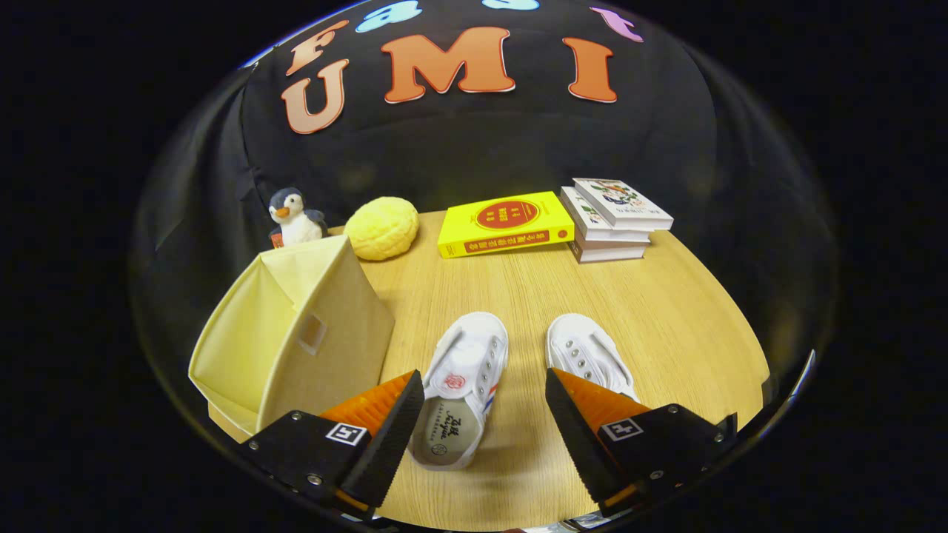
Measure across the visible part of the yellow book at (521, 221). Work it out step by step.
Actual span ≈ 26.3 cm
Endpoints: (439, 232), (569, 215)
Span in the image = √((569 - 439)² + (232 - 215)²) = 131 px
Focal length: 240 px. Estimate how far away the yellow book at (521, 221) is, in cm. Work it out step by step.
Depth = focal length · actual span / span in the image = 240 · 26.3 / 131 = 48.2 cm
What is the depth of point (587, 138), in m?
0.547
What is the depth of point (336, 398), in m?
0.175
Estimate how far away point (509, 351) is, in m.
0.302
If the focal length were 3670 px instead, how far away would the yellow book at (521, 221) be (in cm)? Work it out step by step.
Depth = focal length · actual span / span in the image = 3670 · 26.3 / 131 = 736.8 cm
